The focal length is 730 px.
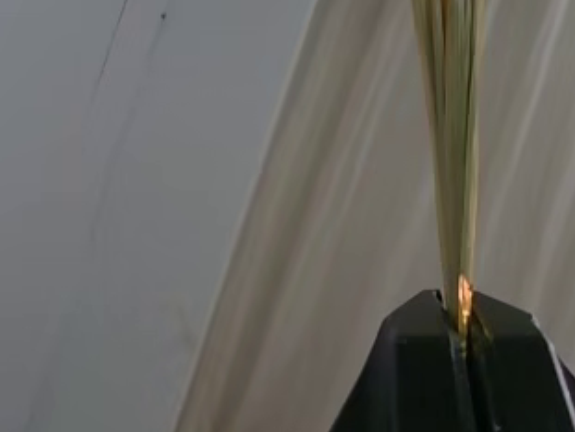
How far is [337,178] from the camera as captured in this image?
4.186 feet

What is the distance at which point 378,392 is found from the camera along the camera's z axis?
0.229 feet

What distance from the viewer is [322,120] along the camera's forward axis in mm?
1287

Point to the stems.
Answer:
[450,61]

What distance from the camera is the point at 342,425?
0.227ft

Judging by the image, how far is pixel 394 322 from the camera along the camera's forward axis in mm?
79

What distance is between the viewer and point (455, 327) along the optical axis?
79 millimetres

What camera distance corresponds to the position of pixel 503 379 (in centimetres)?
6.8
